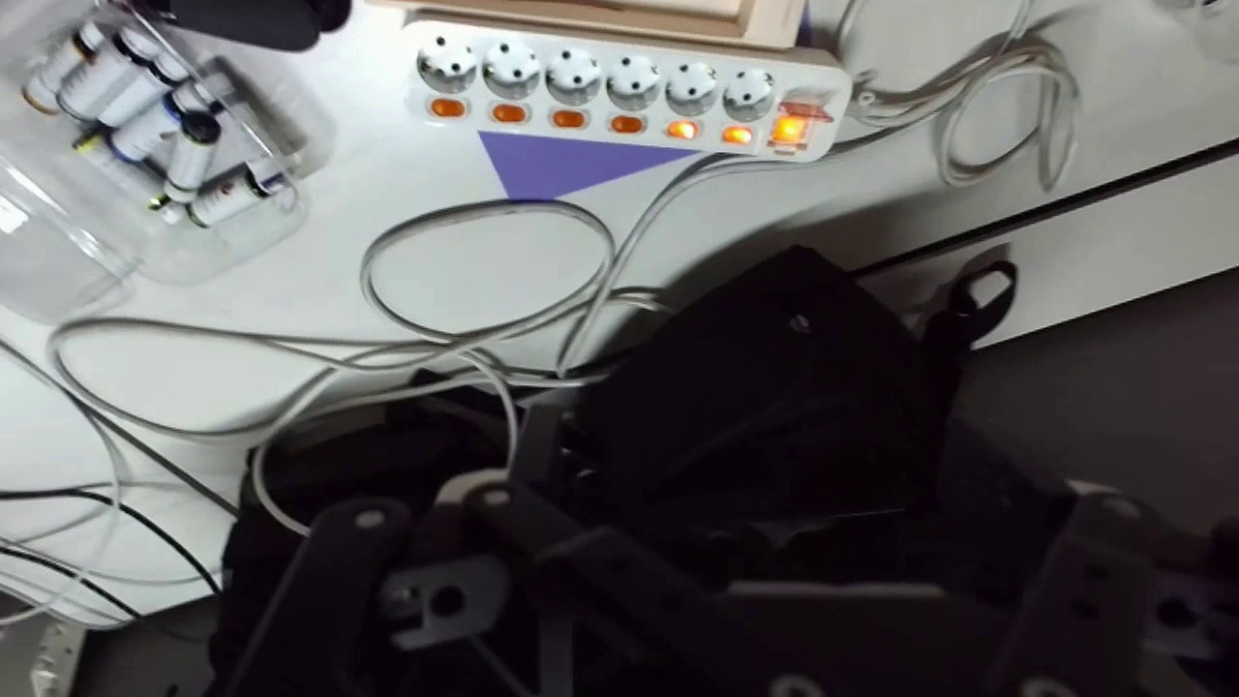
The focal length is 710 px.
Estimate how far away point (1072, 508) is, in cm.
11.9
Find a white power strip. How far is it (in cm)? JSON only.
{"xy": [509, 78], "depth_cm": 49.5}
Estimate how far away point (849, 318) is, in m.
0.589
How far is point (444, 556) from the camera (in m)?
0.111
